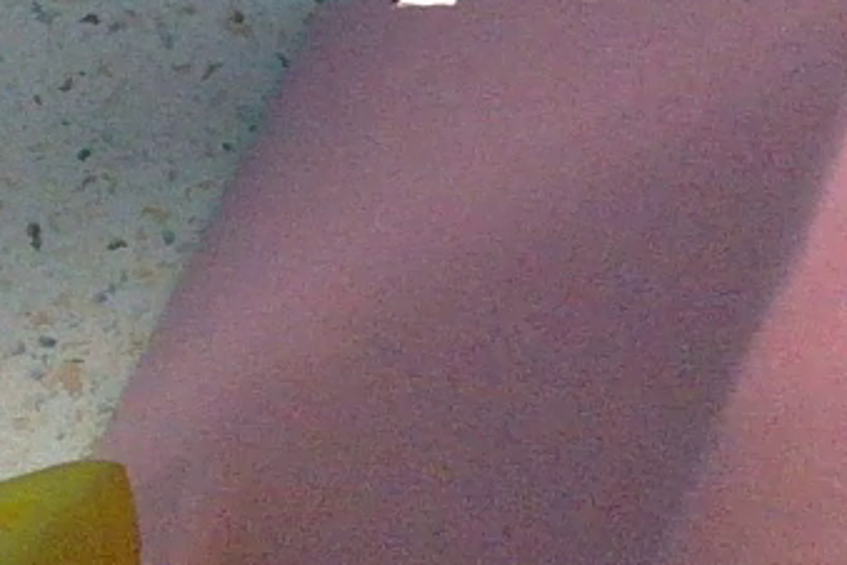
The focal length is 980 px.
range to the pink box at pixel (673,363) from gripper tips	2 inches
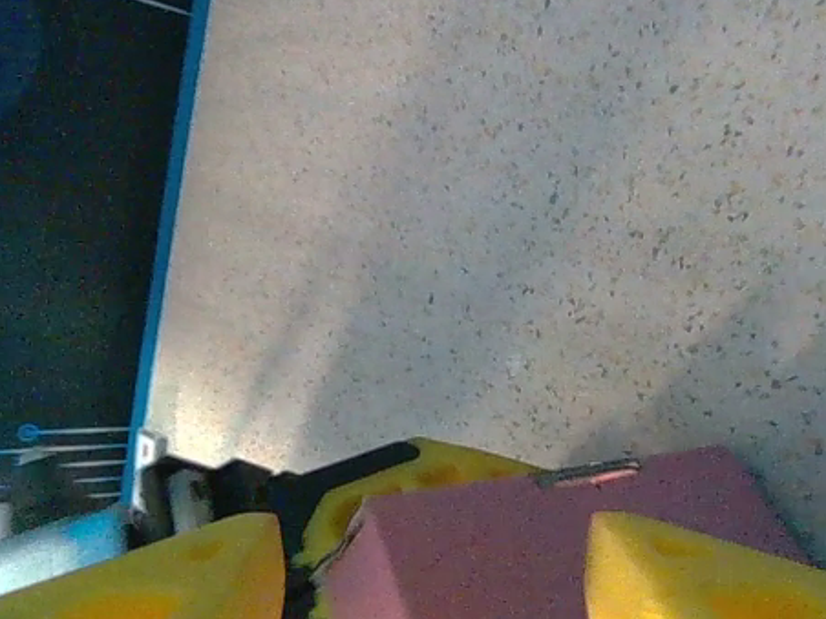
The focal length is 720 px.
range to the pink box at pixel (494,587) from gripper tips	2 inches
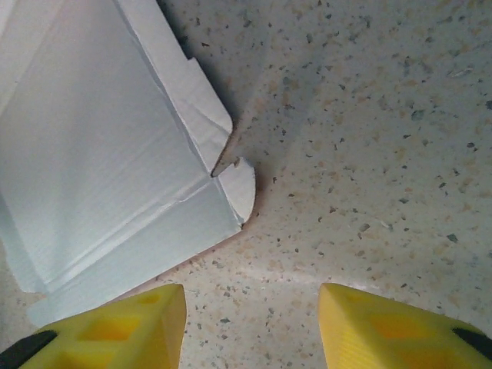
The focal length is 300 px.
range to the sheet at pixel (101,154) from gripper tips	5 inches
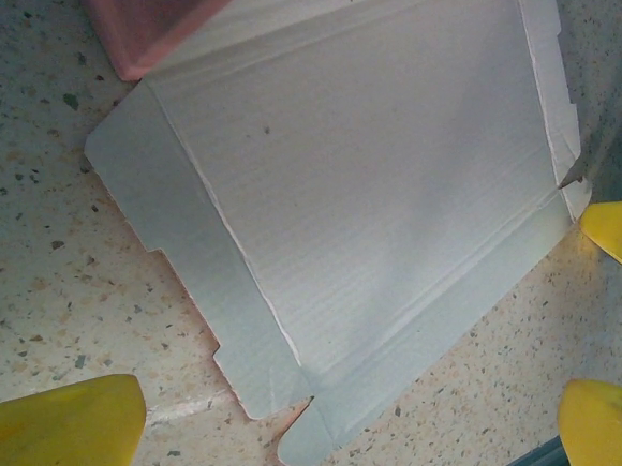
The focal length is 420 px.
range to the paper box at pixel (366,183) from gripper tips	4 inches
